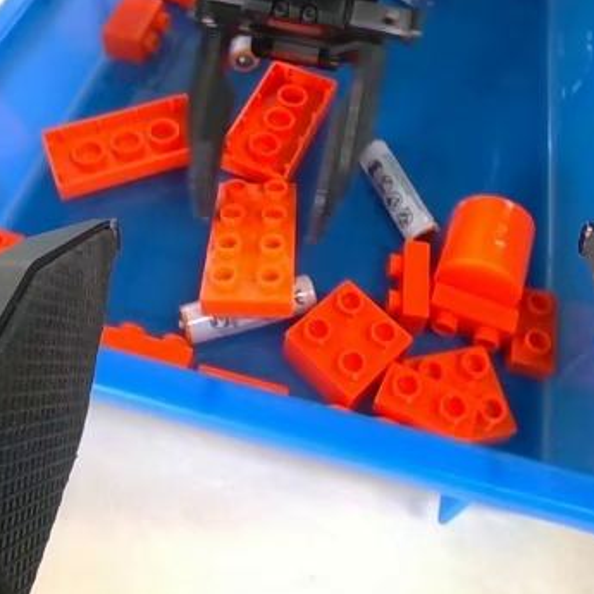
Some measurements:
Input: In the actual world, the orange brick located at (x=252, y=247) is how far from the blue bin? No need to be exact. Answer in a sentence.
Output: The segment joining the orange brick located at (x=252, y=247) and the blue bin has a length of 12 cm.
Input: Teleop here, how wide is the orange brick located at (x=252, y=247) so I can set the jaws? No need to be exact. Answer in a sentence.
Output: The real-world width of the orange brick located at (x=252, y=247) is close to 3 cm.
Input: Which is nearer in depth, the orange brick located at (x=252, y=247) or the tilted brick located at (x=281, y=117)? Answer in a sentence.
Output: Of the orange brick located at (x=252, y=247) and the tilted brick located at (x=281, y=117), the one in front from the camera's view is the orange brick.
